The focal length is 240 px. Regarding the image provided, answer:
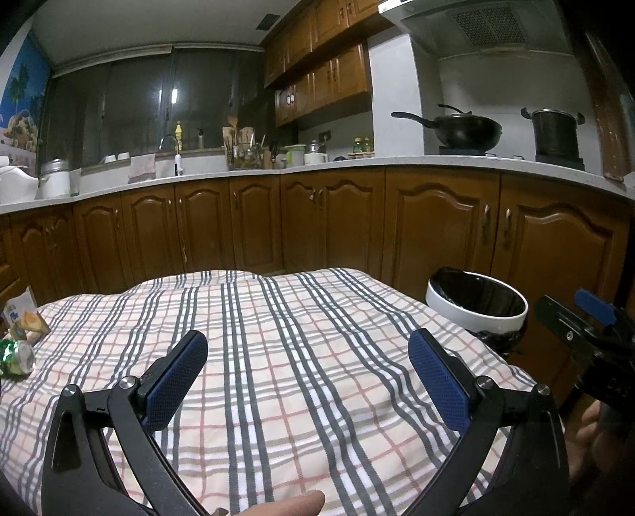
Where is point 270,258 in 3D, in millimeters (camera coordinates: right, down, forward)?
(-247, -20, 1729)

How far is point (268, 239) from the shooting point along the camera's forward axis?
5.515ft

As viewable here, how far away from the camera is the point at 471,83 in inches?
31.53

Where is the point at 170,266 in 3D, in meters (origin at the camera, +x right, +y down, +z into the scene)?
(-0.843, 0.034, 1.360)

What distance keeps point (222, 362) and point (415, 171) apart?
2.633 feet

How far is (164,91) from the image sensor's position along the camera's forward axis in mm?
1523

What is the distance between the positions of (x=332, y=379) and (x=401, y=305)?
0.192 m

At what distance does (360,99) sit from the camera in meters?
1.260

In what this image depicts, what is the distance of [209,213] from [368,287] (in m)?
1.257

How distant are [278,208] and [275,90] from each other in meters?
1.332

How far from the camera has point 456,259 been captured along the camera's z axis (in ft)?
2.236

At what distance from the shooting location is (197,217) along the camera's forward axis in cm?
138.8

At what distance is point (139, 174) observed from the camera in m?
1.498

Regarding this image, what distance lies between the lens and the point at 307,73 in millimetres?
1509

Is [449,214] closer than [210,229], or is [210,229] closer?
[449,214]

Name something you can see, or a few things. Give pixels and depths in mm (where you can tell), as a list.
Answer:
- black liner [476,307]
- black wok [464,128]: 695 mm
- plaid-covered table [285,357]: 279 mm
- torn snack wrapper [24,316]
- crushed green can [16,356]
- pale counter [436,162]: 647 mm

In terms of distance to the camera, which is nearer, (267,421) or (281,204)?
(267,421)

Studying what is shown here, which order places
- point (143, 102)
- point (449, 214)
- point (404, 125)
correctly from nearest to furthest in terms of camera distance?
1. point (449, 214)
2. point (404, 125)
3. point (143, 102)
